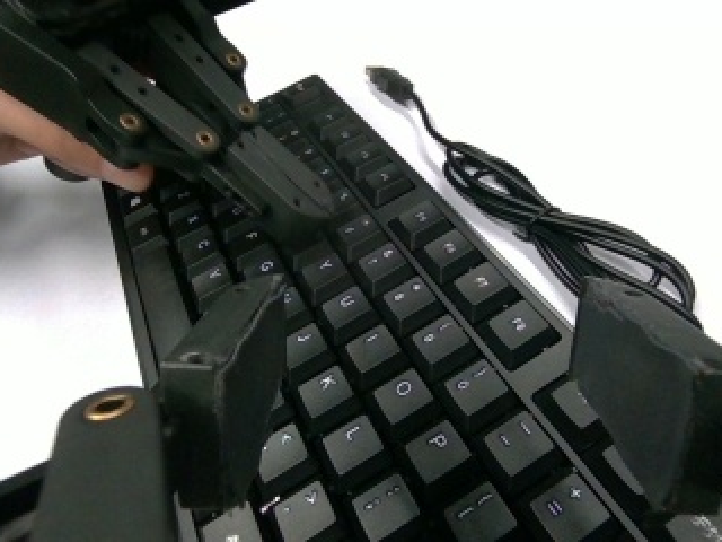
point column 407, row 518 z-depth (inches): 5
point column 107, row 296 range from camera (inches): 9
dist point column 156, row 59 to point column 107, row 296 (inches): 4
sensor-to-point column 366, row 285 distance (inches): 7
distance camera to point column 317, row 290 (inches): 7
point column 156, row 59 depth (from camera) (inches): 7
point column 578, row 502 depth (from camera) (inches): 4
